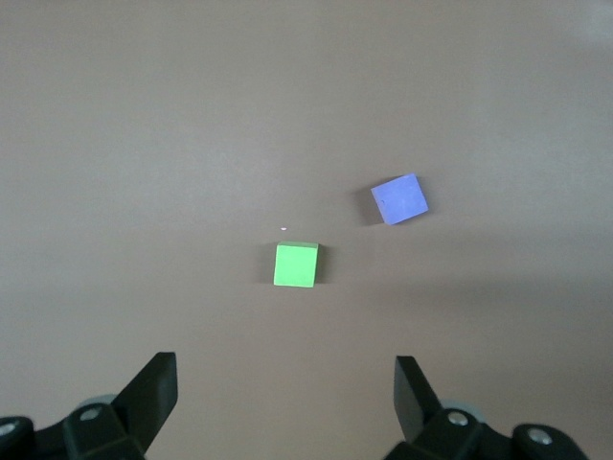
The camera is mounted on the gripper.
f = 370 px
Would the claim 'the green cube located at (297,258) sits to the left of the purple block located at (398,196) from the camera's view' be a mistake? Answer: no
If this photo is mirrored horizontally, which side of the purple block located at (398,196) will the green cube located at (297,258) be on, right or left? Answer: right
